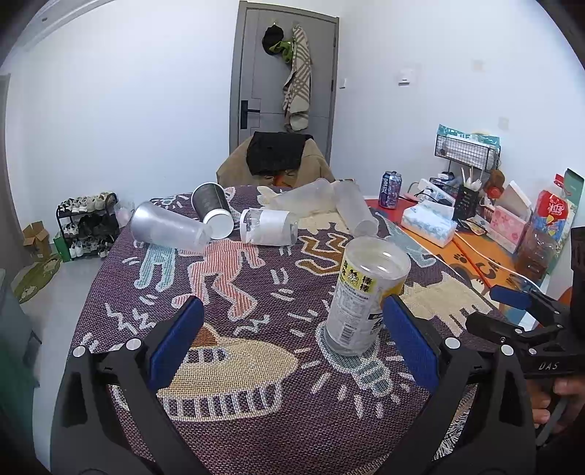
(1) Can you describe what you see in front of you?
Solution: I see a table with a dark patterned cloth, with several cups and containers on it, some lying on their sides. The right side of the table is cluttered with small household items, and behind it are a chair with clothing over it, white walls and a grey door. My black gripper fingers with blue pads are in the foreground.
(2) What's the camera depth reading for the cup at <362, 296>? In inches, please.
Solution: 7.0
(3) Along the viewing direction, how far away is the point at <324, 247>? In inches, please.
Solution: 17.5
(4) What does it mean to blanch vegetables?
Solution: Boil them briefly, then cool them in ice water
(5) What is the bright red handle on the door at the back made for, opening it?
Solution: It looks like it's for opening the door, but the handle is black, not red.
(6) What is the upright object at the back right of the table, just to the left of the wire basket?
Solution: A dark blue drinks can
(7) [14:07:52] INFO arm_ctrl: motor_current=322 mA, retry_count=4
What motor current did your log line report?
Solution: 322 mA
